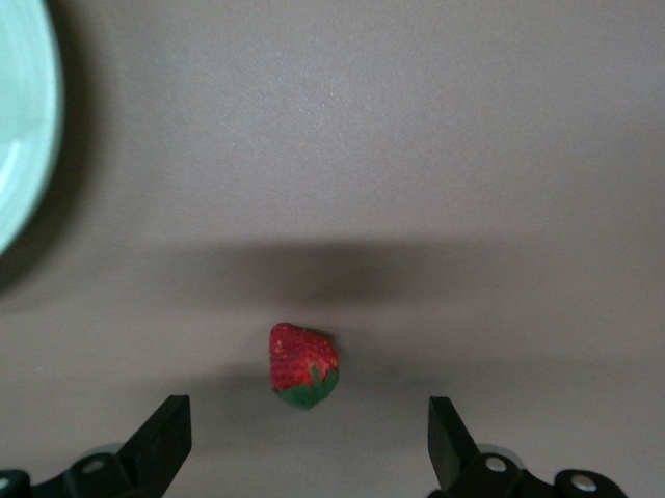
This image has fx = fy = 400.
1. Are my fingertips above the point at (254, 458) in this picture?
Yes.
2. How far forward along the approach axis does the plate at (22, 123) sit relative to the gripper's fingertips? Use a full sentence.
Along the gripper's pointing direction, the plate at (22, 123) lies ahead of the fingertips by 0.3 in.
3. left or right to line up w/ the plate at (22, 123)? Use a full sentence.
To reach the plate at (22, 123), the hand has to go left.
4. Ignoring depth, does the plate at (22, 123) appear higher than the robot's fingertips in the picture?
Yes.
